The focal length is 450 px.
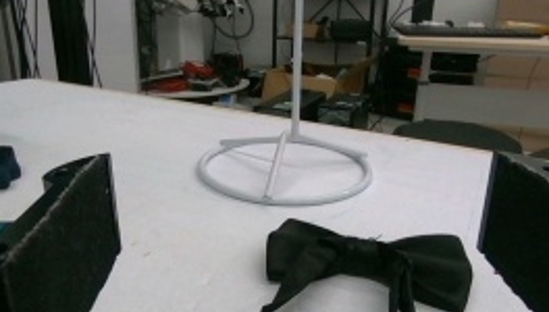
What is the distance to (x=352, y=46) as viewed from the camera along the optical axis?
3165 mm

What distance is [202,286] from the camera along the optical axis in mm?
220

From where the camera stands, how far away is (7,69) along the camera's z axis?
2.129 m

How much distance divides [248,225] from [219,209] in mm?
30

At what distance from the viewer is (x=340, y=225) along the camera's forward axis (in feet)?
0.927

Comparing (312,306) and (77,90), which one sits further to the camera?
(77,90)

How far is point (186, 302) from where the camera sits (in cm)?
20.9

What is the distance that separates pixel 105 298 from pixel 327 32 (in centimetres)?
315.1

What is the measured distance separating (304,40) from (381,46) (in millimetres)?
611

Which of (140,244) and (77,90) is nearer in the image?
(140,244)

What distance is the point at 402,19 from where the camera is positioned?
3.056 metres

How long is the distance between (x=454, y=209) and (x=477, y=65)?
238.2 centimetres

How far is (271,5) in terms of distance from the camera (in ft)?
11.782

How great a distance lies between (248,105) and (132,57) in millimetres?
904

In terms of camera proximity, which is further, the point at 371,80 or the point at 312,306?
the point at 371,80

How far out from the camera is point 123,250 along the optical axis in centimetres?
24.8

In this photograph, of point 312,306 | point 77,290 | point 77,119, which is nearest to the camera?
point 77,290

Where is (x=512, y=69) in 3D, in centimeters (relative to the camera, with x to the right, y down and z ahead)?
(118.0, -42.9, 230.1)

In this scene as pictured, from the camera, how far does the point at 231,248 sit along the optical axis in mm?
254

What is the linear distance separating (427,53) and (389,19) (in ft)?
4.976

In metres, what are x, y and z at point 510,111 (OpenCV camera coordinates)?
(0.928, -0.176, 1.824)

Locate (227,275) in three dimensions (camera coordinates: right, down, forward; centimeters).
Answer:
(-2.4, 6.1, 23.0)

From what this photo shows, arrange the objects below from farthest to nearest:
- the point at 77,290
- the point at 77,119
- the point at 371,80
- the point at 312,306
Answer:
the point at 371,80 → the point at 77,119 → the point at 312,306 → the point at 77,290
